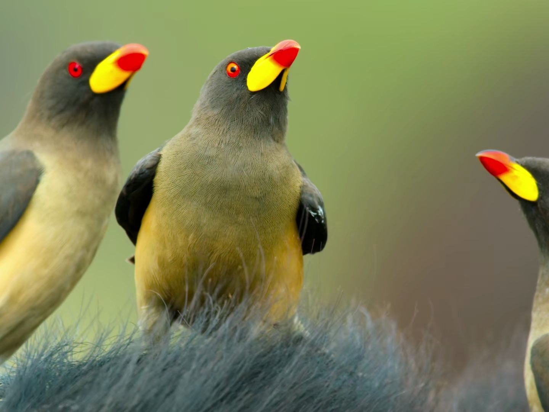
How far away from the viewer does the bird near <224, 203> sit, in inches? The depth is 20.1 inches.
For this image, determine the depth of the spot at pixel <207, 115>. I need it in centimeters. About 53.4 centimeters.
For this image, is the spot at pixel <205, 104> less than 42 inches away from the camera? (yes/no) yes
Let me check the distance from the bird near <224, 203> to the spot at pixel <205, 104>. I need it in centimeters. About 5.4 centimeters apart.
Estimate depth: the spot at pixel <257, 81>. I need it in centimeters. Maybe 51.5 centimeters.
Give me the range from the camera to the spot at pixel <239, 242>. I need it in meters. Maybe 0.512 meters.
